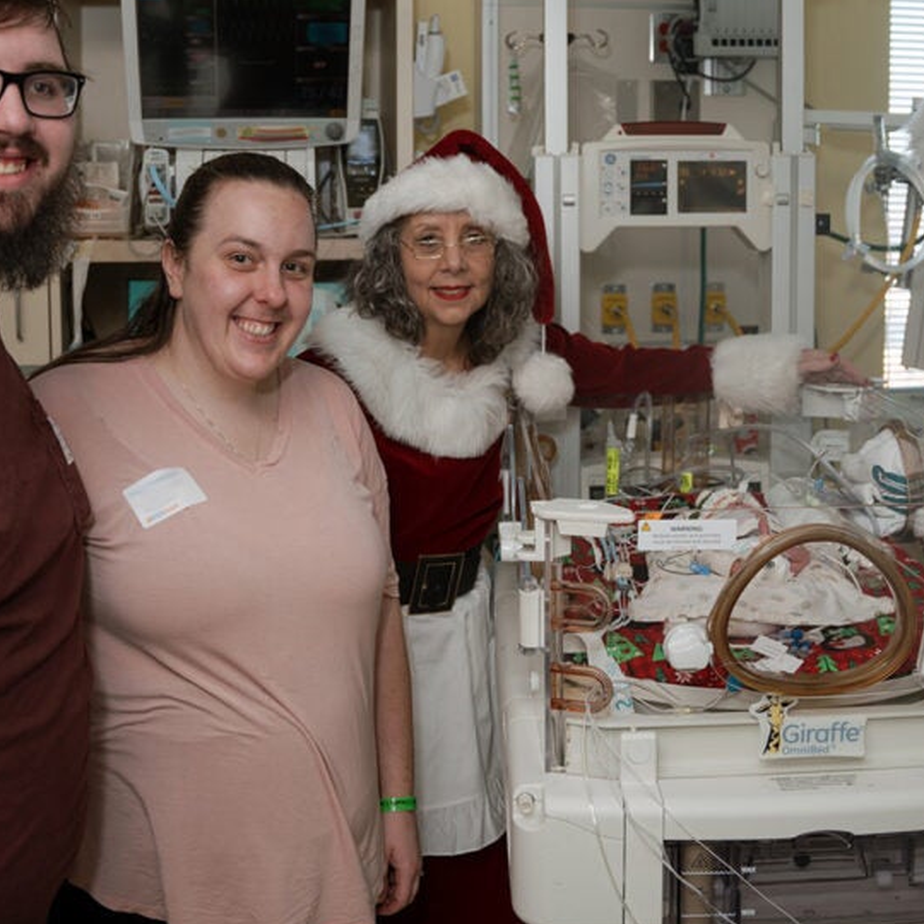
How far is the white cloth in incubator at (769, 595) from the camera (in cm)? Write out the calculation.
Edge pixels: (629, 603), (893, 603)
True size ≈ 32.0 cm
Size in pixels = 893 - 629 = 264 px
Focal length ≈ 1190 px
Depth = focal length · true size / size in pixels = 1190 · 32.0 / 264 = 144.2 cm
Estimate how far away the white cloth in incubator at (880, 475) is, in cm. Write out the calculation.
Edge pixels: (884, 427), (884, 537)
True size ≈ 15.4 cm
Size in pixels = 537 - 427 = 110 px
Depth = focal length · true size / size in pixels = 1190 · 15.4 / 110 = 166.6 cm
